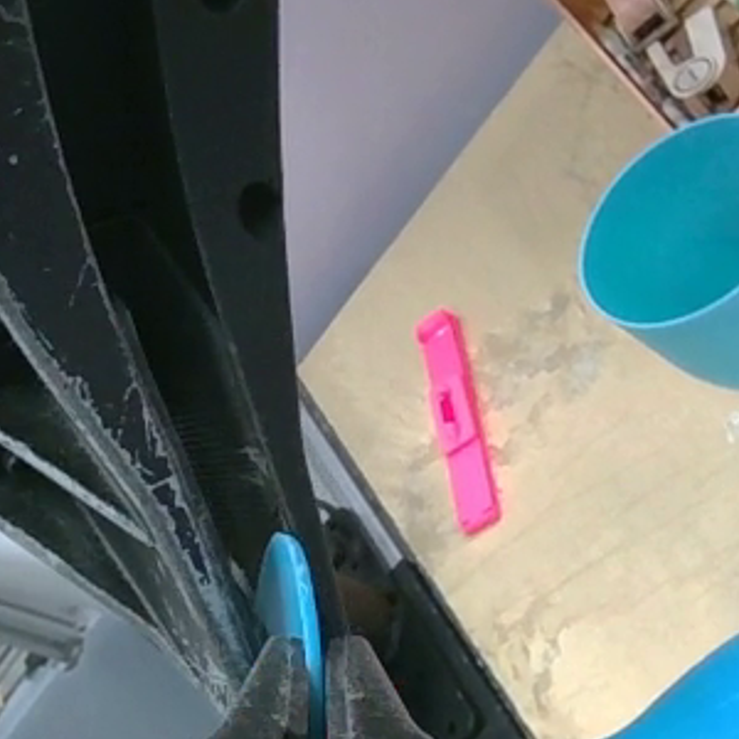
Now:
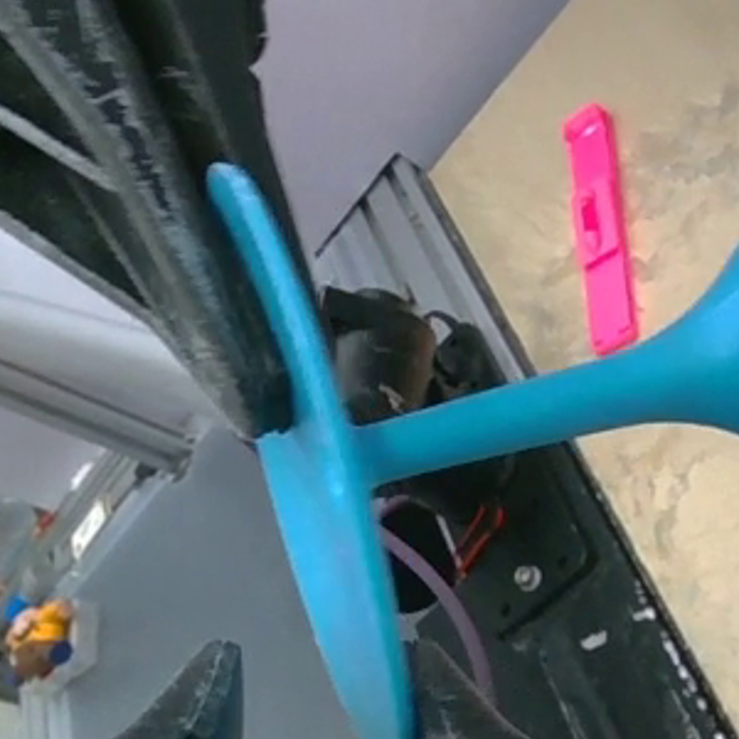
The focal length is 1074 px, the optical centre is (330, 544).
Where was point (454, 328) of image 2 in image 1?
[332, 513]
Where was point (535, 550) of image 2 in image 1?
[427, 718]
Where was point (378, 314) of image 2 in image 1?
hidden
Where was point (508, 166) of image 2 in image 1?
[369, 363]
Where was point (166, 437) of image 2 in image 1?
[56, 626]
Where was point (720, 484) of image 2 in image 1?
[587, 646]
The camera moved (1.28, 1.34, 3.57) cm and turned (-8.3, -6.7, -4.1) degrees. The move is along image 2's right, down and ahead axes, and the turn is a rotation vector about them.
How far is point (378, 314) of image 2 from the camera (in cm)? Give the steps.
In image 1: hidden, so can't triangulate
Estimated depth ~ 50.4 cm
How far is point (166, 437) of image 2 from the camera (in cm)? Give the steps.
In image 1: (56, 626)
Lens distortion: small
Without the rotation = (56, 626) rotated by (8.3, 6.7, 4.1) degrees = (187, 455)
Parallax in x = 187 - 166 = 21 px
Pixels from centre = 187 - 330 = -143 px
Depth = (focal length * move right - pixels from centre * move ahead) / parallax = (1074 * 1.28 - (-143) * 3.57) / 21 = (1374.72 - (-510.51)) / 21 = 1885.23 / 21 = 89.8 cm
